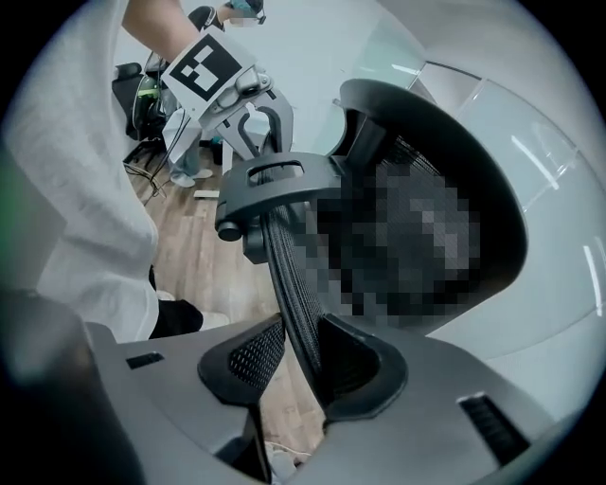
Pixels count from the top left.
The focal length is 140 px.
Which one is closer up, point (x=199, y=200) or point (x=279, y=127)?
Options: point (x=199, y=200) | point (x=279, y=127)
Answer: point (x=279, y=127)
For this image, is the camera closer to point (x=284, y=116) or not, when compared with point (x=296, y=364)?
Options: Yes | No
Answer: Yes
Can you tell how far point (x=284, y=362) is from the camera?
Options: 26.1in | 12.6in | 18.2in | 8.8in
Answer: 26.1in
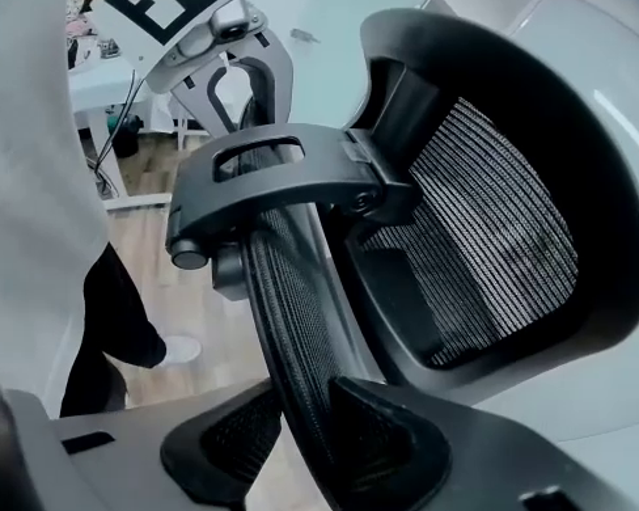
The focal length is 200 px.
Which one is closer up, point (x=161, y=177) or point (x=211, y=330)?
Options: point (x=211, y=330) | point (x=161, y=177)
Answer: point (x=211, y=330)
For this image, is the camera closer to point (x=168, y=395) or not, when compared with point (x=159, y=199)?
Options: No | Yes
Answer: Yes
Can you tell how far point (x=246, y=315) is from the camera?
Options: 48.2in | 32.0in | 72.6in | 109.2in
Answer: 32.0in
